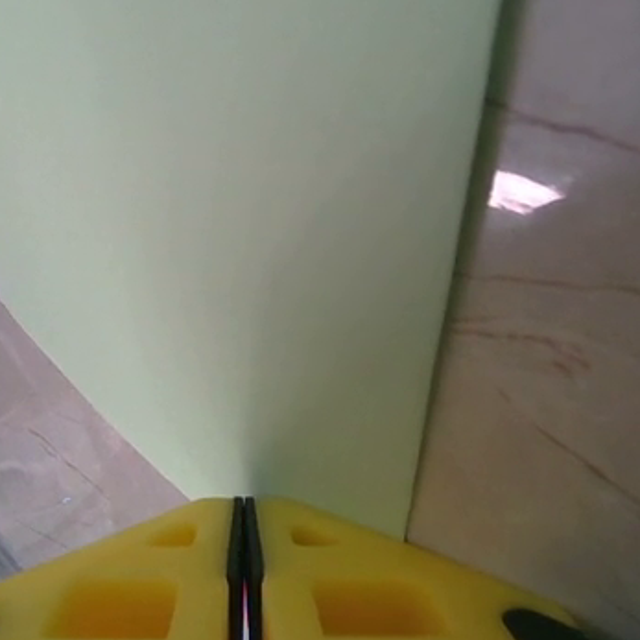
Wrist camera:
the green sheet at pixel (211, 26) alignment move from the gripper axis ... Left 0.3 centimeters; up 6.3 centimeters
